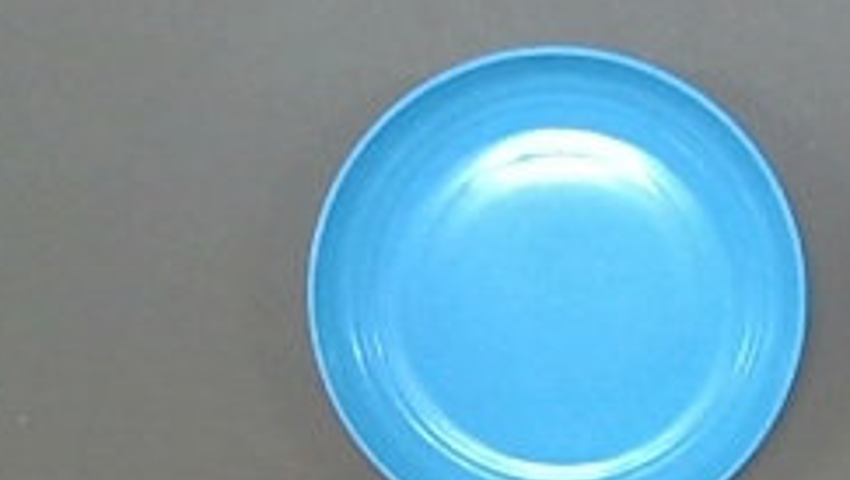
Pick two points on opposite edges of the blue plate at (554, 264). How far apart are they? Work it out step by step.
Real size ≈ 19.5 cm
Opposite edges: (331, 387), (785, 205)
Size in pixels = √((785 - 331)² + (387 - 205)²) = 489 px
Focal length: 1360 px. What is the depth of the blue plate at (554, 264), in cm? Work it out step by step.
Distance from the camera = focal length · real size / size in pixels = 1360 · 19.5 / 489 = 54.2 cm
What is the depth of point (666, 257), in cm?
55.4
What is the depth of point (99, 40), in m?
0.553
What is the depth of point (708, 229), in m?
0.551
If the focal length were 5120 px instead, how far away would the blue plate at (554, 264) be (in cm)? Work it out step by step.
Distance from the camera = focal length · real size / size in pixels = 5120 · 19.5 / 489 = 204.2 cm
